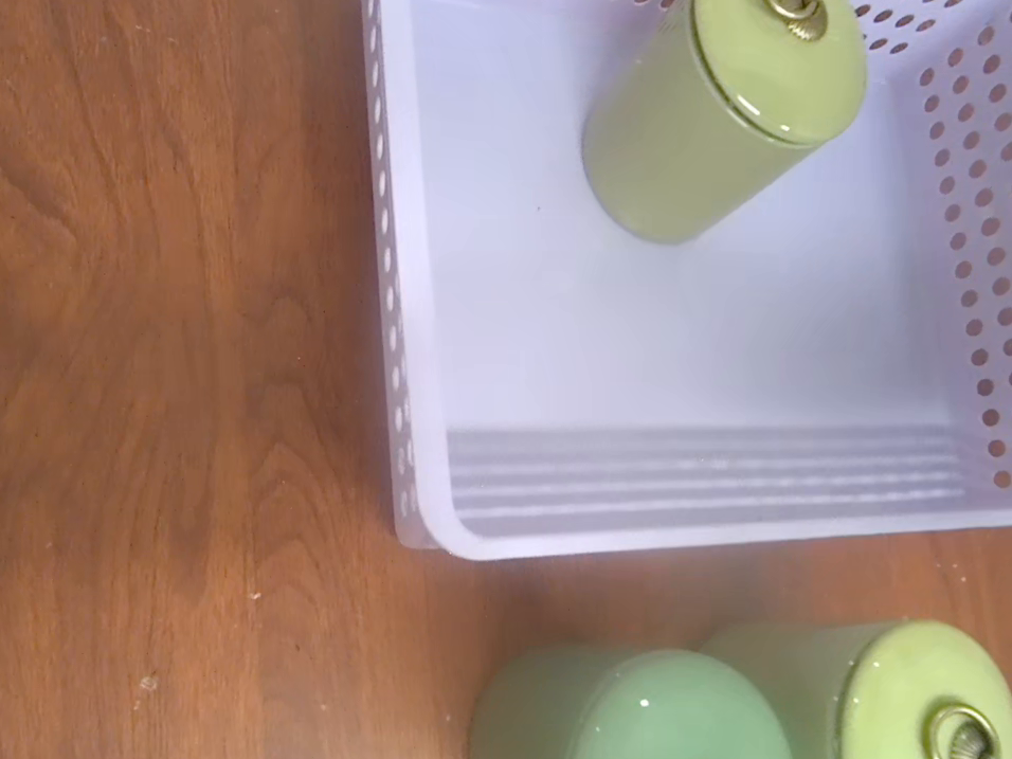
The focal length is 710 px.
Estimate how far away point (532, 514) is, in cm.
30.0
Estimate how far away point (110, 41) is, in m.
0.280
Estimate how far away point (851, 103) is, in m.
0.274
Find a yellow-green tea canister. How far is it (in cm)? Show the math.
Pixel: (740, 89)
Endpoints: (652, 38), (804, 157)
Apparent size = sqrt((804 - 652)**2 + (157 - 38)**2) = 193 px
True size ~ 7.4 cm
Depth = focal length * true size / apparent size = 710 * 7.4 / 193 = 27.2 cm
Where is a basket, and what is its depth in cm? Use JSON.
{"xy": [881, 362], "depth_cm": 36.9}
